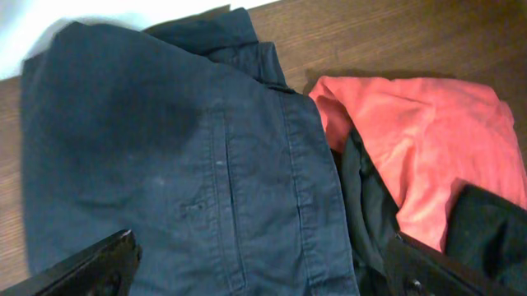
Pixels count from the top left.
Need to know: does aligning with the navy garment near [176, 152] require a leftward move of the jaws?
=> Yes
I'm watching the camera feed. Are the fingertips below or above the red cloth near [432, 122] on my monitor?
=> In the 2D image, the fingertips are below the red cloth near [432, 122].
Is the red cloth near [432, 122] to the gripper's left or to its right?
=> Right, I think.
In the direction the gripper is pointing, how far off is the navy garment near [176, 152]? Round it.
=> 11cm in the pointing direction.
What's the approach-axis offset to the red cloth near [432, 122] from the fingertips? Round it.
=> Close to 17cm.
